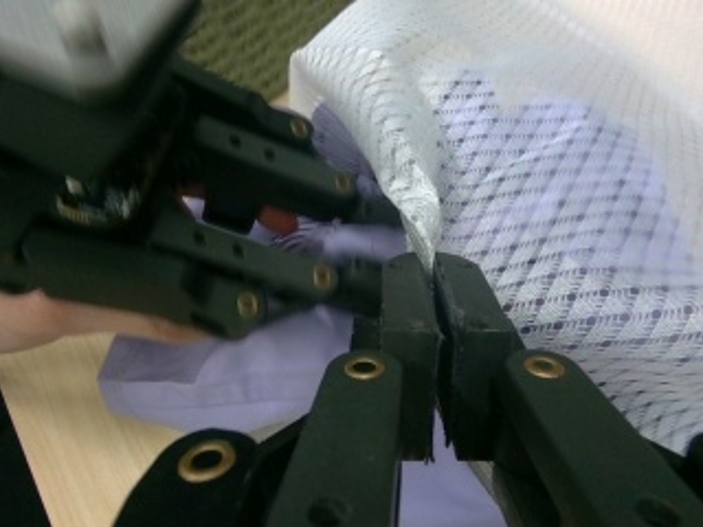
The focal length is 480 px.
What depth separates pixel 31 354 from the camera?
272 millimetres

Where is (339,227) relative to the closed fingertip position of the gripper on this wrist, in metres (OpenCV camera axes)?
(-0.020, -0.019, 0.050)

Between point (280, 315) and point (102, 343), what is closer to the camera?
point (280, 315)

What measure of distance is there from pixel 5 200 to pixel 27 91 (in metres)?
0.032

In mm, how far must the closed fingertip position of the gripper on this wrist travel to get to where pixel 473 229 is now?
44

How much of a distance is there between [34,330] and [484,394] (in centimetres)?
13.5

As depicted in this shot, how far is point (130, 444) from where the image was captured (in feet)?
0.762

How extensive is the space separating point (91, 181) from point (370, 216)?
85 mm

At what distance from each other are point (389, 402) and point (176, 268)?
7.1cm

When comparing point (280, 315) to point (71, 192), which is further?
point (280, 315)

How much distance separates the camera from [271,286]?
13.2cm

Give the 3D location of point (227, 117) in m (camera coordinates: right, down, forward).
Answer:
(-0.038, -0.045, 0.149)

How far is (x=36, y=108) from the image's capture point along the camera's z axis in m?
0.082

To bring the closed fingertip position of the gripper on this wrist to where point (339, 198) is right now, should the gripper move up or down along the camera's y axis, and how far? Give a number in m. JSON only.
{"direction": "up", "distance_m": 0.027}

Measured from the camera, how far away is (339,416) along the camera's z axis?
6.1 cm

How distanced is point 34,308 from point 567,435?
0.462ft

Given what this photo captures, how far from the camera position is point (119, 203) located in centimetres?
11.0

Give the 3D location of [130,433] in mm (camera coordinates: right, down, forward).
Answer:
(-105, 82, 235)

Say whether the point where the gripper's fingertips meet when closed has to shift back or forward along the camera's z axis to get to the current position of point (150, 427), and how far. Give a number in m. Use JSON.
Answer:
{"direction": "forward", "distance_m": 0.123}

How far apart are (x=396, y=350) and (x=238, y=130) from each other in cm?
9.7

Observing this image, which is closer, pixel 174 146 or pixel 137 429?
pixel 174 146

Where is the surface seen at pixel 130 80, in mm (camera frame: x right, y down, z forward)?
(-34, -29, 77)

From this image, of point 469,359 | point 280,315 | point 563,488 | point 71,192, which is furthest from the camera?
point 280,315

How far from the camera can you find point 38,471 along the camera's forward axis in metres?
0.237

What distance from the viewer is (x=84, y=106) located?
0.267 feet

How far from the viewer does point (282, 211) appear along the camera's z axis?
165mm

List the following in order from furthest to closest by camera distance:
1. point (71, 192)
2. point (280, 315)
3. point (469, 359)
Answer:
point (280, 315), point (71, 192), point (469, 359)
